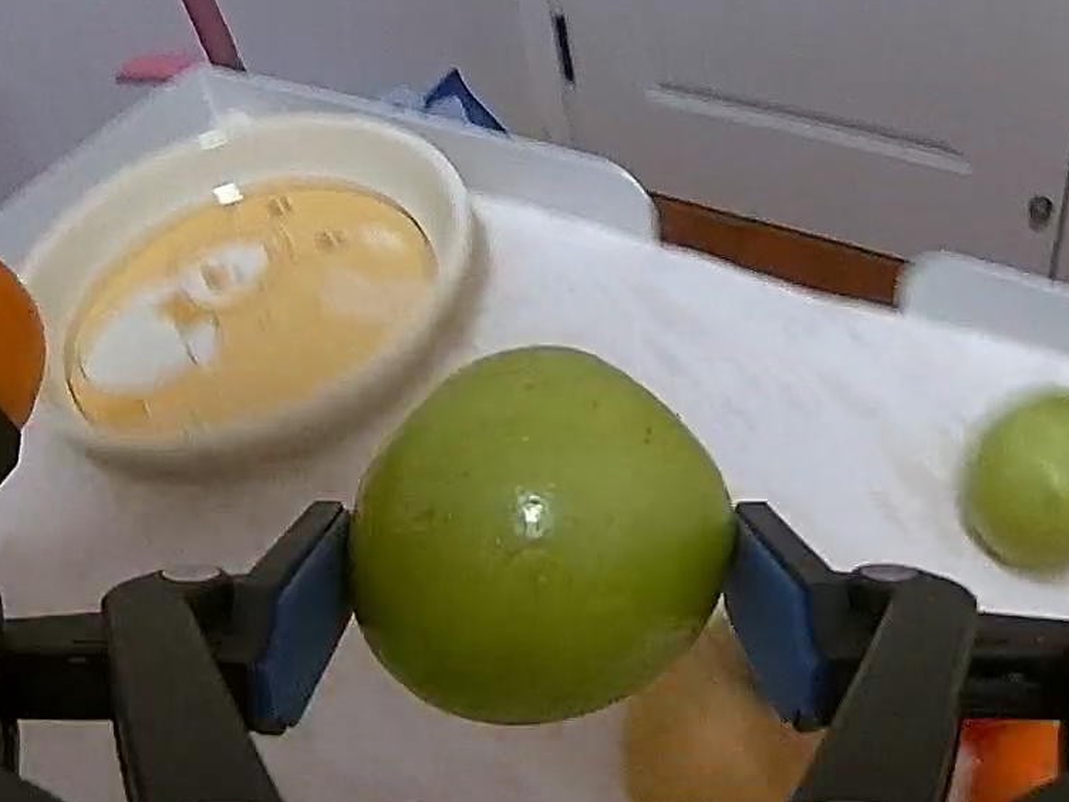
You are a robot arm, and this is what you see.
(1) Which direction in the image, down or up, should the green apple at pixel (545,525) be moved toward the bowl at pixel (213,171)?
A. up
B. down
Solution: A
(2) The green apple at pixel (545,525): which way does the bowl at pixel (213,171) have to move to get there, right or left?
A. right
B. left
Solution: A
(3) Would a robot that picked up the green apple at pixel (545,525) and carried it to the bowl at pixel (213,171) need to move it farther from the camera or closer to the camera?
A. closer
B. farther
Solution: B
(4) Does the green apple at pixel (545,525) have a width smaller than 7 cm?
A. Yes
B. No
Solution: A
